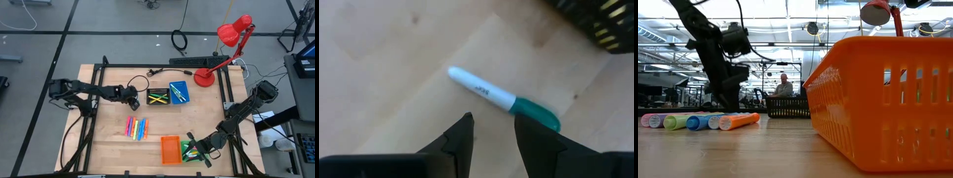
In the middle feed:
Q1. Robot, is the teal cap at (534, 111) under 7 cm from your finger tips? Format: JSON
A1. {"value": true}

